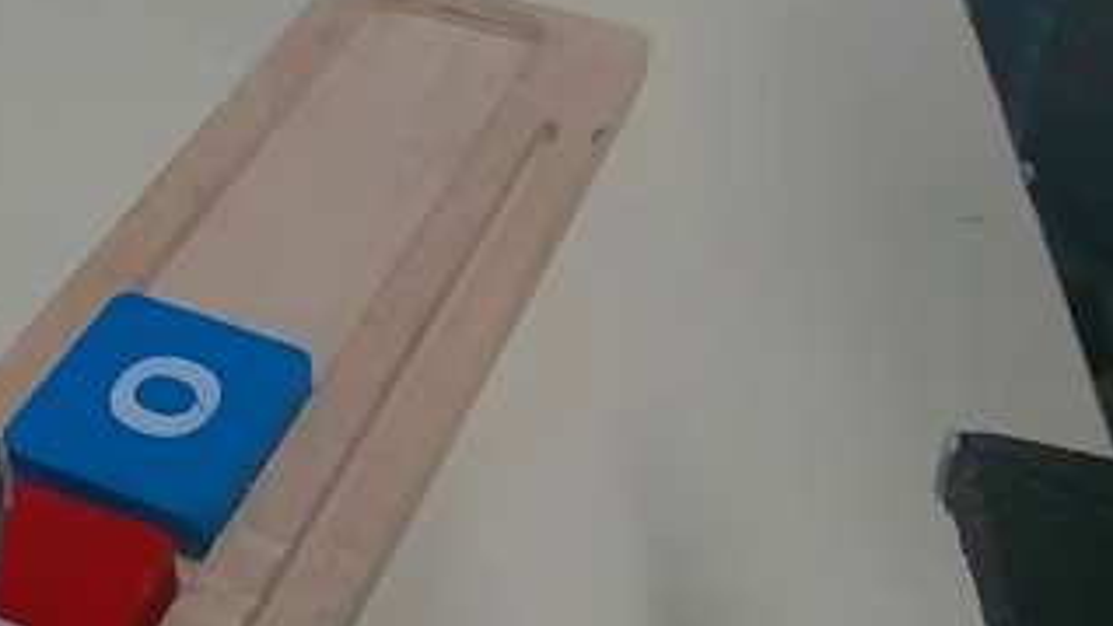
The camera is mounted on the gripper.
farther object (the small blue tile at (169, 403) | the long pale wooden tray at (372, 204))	The long pale wooden tray.
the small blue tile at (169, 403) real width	2.8 cm.
